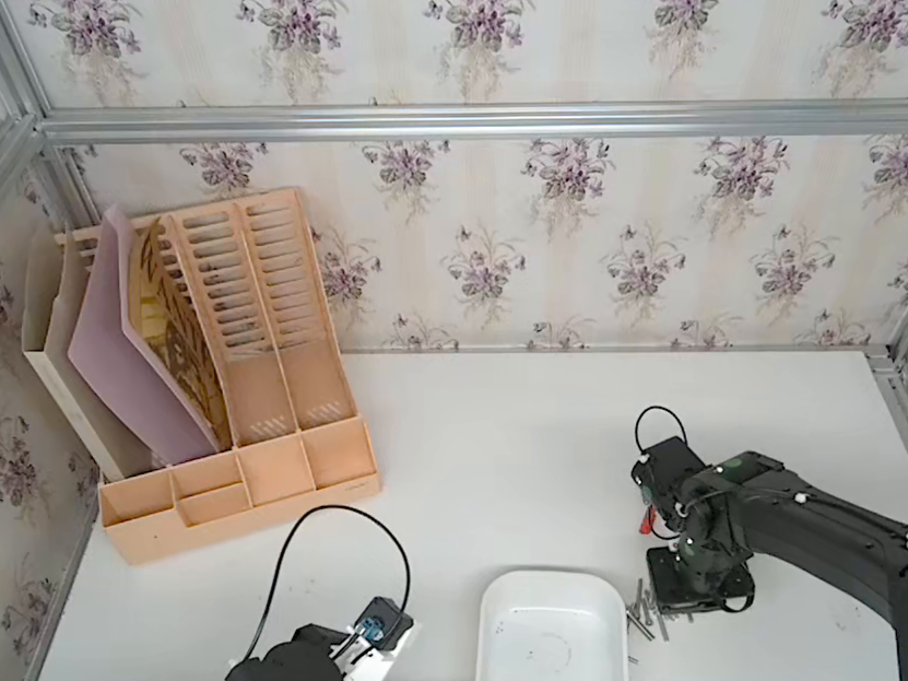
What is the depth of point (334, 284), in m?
1.181
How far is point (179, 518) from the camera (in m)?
0.961
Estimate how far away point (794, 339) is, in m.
1.270
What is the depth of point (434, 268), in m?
1.171
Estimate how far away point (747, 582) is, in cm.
82.9
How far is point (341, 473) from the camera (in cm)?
104.6
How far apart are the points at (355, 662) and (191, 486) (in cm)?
49.8
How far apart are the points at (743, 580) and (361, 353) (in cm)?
69.9
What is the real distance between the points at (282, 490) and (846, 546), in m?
0.689
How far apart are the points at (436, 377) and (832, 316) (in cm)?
62.5
